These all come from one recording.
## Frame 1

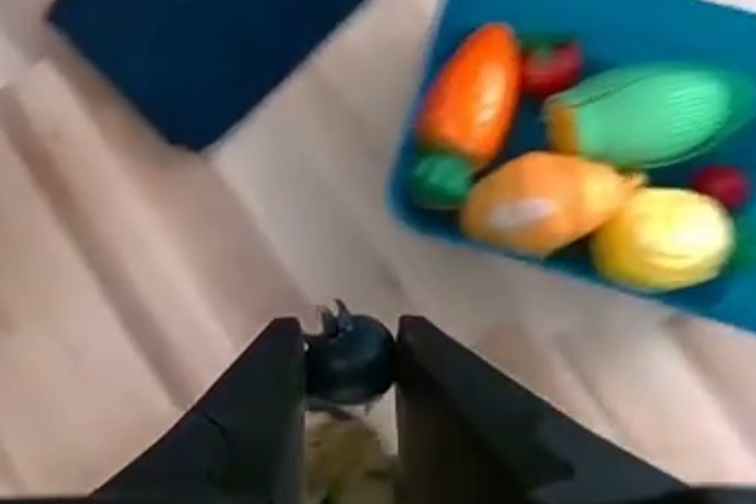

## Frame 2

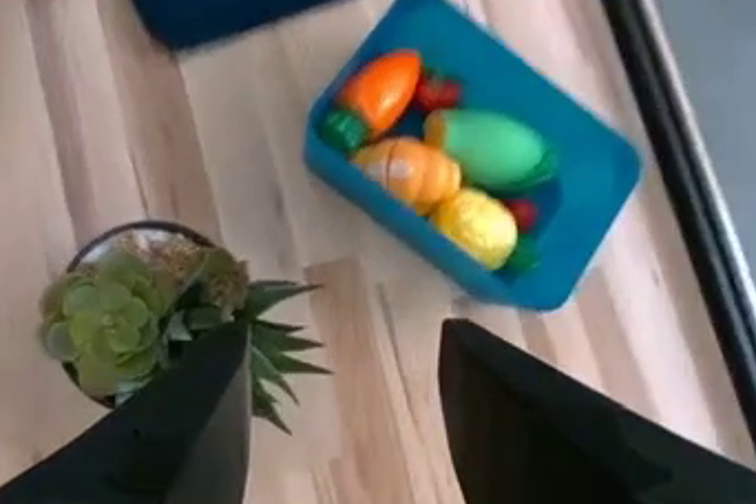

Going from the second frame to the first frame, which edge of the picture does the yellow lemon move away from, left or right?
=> left
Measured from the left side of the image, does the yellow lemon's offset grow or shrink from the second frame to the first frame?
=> grow
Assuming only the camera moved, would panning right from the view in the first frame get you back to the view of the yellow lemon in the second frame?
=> yes
